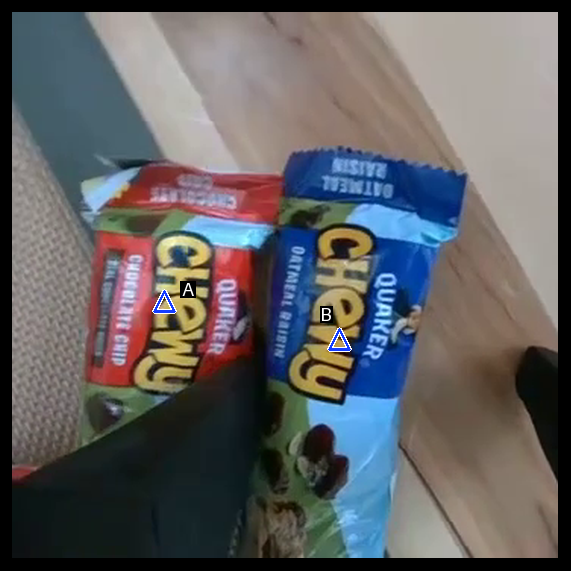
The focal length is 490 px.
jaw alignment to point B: Left: 1.3 centimetres, then up: 1.8 centimetres.
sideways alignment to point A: Left: 4.3 centimetres.
